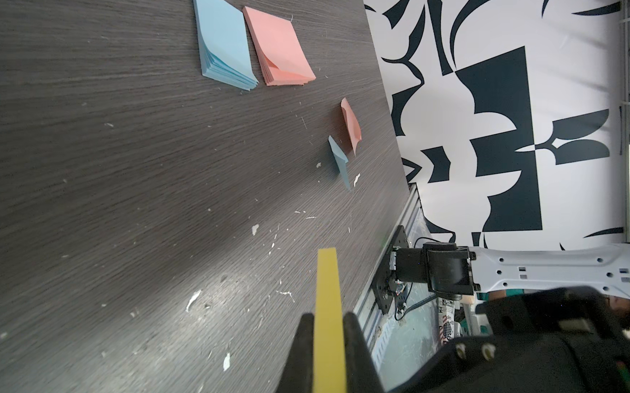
What's the extra depth of the point at (557, 88) beyond the point at (142, 327) (cm)? Round it. Digits only.
Answer:
33
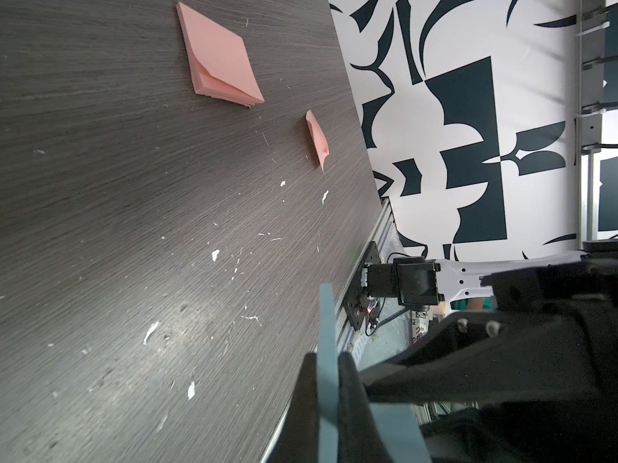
What's the extra depth of the point at (566, 57) beyond the point at (114, 262) (cm)? Round it. Digits only.
Answer:
28
